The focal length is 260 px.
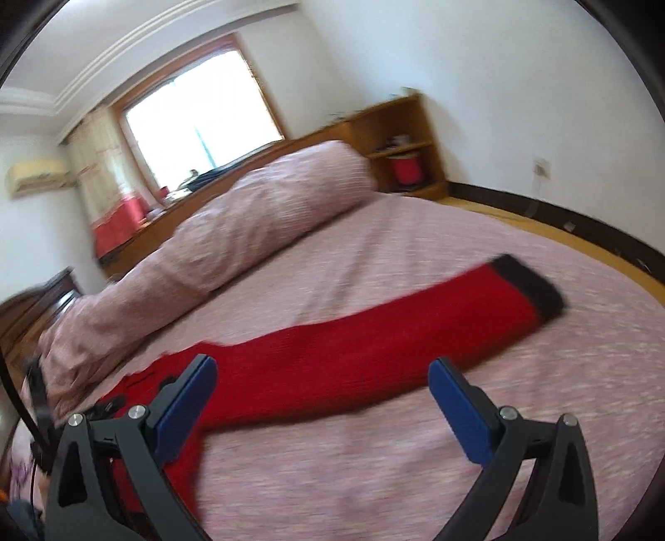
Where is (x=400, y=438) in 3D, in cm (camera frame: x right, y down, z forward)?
(5.7, 10.9, 15.2)

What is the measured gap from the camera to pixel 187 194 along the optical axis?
1899 millimetres

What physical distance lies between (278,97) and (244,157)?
719mm

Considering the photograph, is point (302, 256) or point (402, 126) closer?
point (302, 256)

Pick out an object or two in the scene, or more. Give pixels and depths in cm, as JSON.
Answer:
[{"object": "wooden shelf", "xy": [395, 119], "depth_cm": 154.8}, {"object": "pink floral bedsheet", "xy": [374, 470], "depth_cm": 13.9}]

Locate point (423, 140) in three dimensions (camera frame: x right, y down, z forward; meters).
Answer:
(0.708, -0.998, 1.452)

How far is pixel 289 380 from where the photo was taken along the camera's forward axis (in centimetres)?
23.6

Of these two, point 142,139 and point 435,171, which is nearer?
point 435,171

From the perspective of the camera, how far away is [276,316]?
364mm

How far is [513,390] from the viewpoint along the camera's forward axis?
0.131 m

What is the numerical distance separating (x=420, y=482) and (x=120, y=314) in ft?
2.034

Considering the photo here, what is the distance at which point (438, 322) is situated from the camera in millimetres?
206

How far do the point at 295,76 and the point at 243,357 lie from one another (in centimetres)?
268.3

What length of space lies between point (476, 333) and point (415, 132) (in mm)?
1795

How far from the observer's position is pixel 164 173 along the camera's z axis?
2.117 m

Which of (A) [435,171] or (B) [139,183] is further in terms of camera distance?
(B) [139,183]

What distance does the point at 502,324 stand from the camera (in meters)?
0.168

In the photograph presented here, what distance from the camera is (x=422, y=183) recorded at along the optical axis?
1.625m
